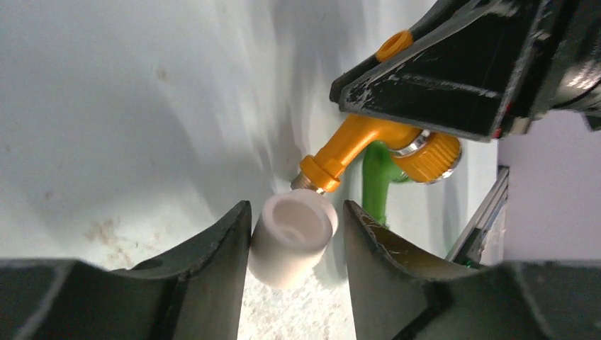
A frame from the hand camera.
Cropping away the lower part of the picture bit by bit, which of the white elbow fitting seen at <297, 224> or the orange faucet seen at <424, 151> is the last to remain?
=> The orange faucet
If you swept your eyes down from the top edge of the picture, which of the white elbow fitting seen at <297, 224> or the orange faucet seen at <424, 151> would you come to first?
=> The orange faucet
Which side of the white elbow fitting seen at <297, 224> is the inner side, facing the orange faucet seen at <424, 151>, in the image, left or right?
=> Right
Spin the picture a full turn in its own plane. Which side of the orange faucet seen at <424, 151> is the white elbow fitting seen at <297, 224> on then, left or right?
=> Left
